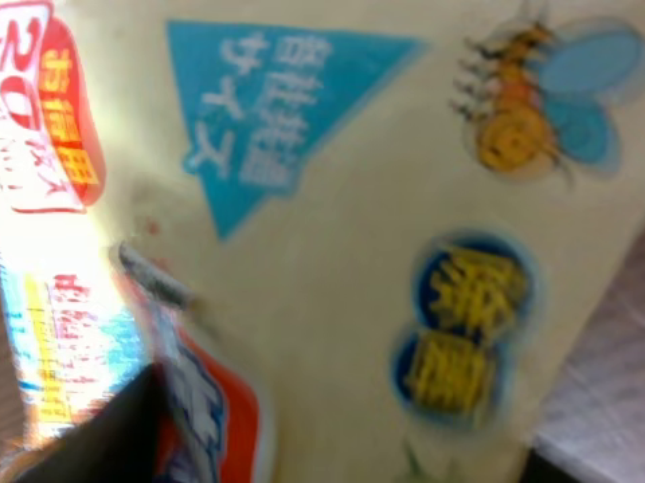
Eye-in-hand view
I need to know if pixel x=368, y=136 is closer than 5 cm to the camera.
no

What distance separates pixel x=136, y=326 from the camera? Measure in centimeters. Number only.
7.3

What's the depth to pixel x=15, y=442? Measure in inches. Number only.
4.8

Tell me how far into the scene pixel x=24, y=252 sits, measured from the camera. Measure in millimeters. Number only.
74

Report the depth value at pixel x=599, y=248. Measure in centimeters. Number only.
8.4

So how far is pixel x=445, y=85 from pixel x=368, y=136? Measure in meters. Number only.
0.015

